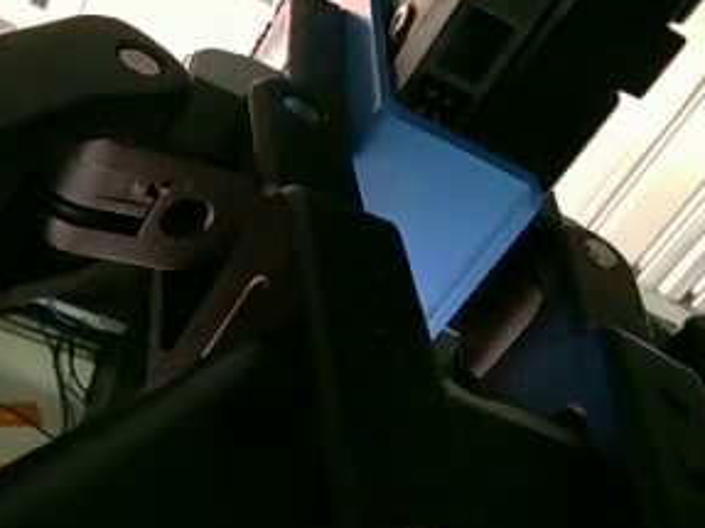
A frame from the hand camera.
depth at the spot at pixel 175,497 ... 7.1 cm
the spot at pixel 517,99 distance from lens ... 12.2 cm
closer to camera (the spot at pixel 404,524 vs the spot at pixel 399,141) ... the spot at pixel 404,524
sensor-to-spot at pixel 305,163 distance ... 10.6 cm
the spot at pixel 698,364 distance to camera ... 12.3 cm
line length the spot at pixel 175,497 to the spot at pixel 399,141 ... 6.2 cm
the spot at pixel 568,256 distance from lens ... 12.5 cm
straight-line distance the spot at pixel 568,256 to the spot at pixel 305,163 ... 3.9 cm
